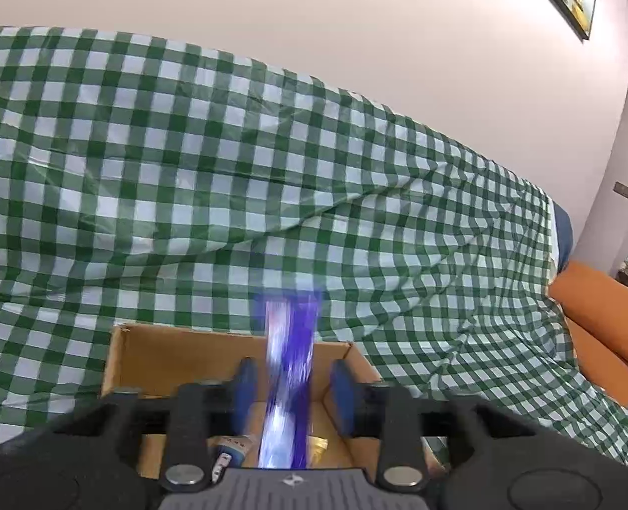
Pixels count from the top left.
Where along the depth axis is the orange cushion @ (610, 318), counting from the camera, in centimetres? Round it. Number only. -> 92
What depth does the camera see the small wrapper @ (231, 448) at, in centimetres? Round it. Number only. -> 34
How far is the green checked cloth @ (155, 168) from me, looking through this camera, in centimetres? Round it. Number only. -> 54
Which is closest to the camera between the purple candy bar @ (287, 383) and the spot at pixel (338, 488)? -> spot at pixel (338, 488)
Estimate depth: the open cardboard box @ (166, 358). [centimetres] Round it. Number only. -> 36
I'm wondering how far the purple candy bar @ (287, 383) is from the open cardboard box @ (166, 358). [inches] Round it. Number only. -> 11
